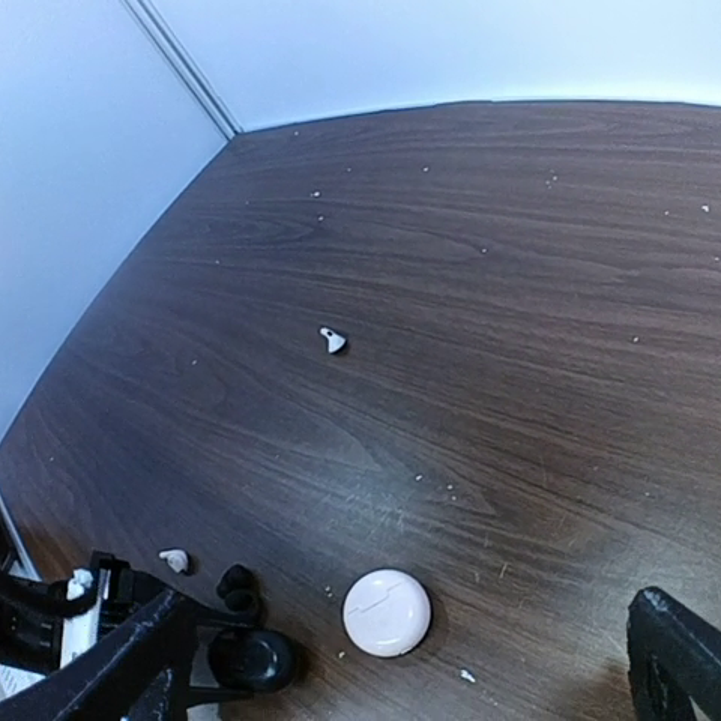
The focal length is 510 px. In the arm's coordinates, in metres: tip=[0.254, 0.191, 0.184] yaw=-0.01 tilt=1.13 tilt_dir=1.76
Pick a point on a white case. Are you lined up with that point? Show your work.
White case: at (388, 613)
Spot straight below the gripper: (549, 666)
Offset right in the picture ≈ -0.077 m
Offset up in the picture ≈ 0.034 m
Picture right, in the arm's axes = (cos(yaw), sin(yaw)) = (cos(-0.01), sin(-0.01)) = (1.000, -0.010)
Picture up, in the arm's axes = (-sin(yaw), cos(yaw)) = (0.010, 1.000)
Move = offset right * picture right + offset up * picture up = -0.077 * (1.000, -0.010) + 0.034 * (0.010, 1.000) = (-0.077, 0.035) m
New position = tip + move = (0.254, 0.191) + (-0.077, 0.035) = (0.177, 0.226) m
Length of the move = sqrt((-0.077)^2 + 0.035^2) = 0.085 m
Lined up (within 0.02 m)? 0.085 >= 0.02, so no
